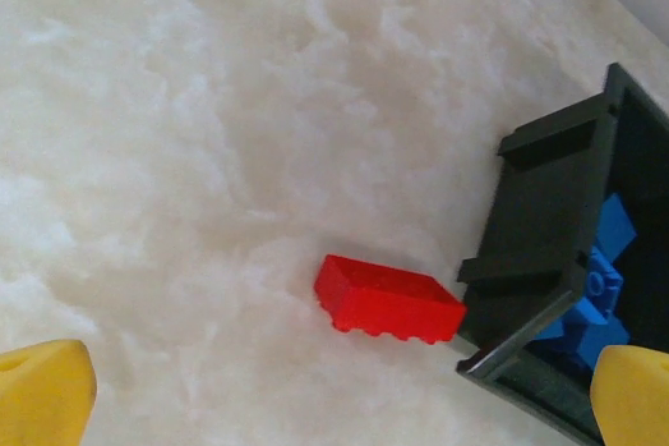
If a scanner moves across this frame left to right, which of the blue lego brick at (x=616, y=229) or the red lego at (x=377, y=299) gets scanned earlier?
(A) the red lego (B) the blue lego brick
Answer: (A)
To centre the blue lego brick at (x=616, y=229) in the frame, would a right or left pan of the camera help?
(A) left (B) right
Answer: (B)
